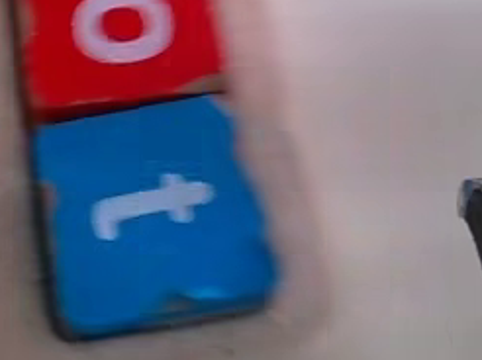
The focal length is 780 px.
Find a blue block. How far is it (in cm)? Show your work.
Pixel: (153, 218)
Edge pixels: (133, 111), (173, 322)
Size in the image = √((173 - 133)² + (322 - 111)²) = 215 px
Real size ≈ 3.2 cm
Depth = focal length · real size / size in the image = 780 · 3.2 / 215 = 11.6 cm
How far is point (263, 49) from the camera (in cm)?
12.9
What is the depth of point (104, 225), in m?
0.11
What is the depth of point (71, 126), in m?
0.12
